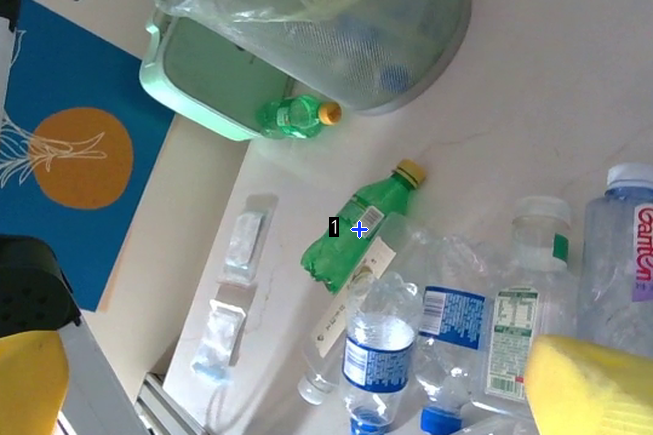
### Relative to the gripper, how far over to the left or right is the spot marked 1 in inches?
2.6 right

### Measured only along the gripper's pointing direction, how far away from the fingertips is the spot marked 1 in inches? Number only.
13.5

